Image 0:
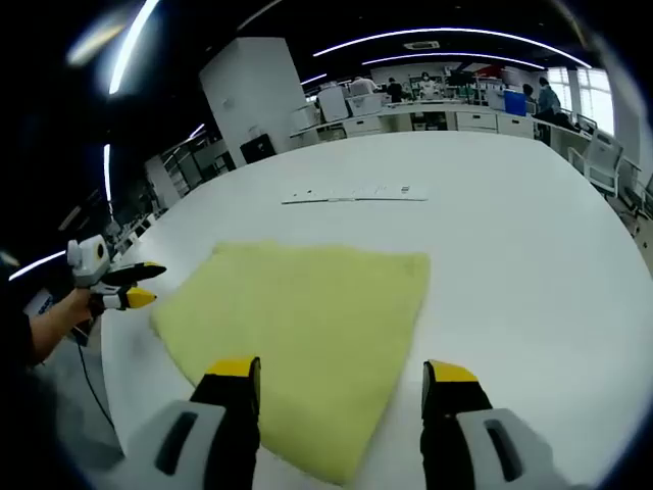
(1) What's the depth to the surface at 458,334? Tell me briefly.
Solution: Estimated at 14.0 centimeters.
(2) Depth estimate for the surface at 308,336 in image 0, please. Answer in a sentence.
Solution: The depth is 17.5 centimeters.
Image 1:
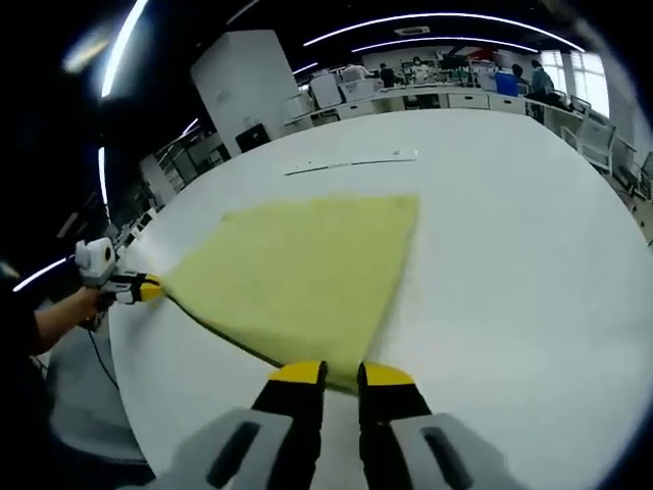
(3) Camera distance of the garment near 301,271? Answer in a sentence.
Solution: It's 18.9 centimeters away.
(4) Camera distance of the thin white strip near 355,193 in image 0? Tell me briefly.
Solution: Maybe 37.2 centimeters.
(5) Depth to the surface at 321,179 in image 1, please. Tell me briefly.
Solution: Approximately 36.2 centimeters.
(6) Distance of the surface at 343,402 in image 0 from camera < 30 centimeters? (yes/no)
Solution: Yes.
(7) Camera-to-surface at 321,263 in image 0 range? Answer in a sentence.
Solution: Its depth is about 24.3 centimeters.
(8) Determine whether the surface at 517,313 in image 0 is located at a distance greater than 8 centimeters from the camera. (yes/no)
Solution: Yes.
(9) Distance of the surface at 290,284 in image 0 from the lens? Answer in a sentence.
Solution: I'd say 23.2 centimeters.
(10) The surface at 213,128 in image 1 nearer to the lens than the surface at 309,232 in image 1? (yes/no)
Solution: No.
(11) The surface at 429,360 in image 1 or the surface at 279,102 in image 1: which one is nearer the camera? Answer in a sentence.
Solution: It looks like the surface at 429,360 in image 1 is nearer.
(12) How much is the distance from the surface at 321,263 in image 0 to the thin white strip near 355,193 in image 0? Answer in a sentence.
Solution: I'd say 18.6 centimeters.
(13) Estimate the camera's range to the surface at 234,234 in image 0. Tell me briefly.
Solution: 39.7 centimeters.
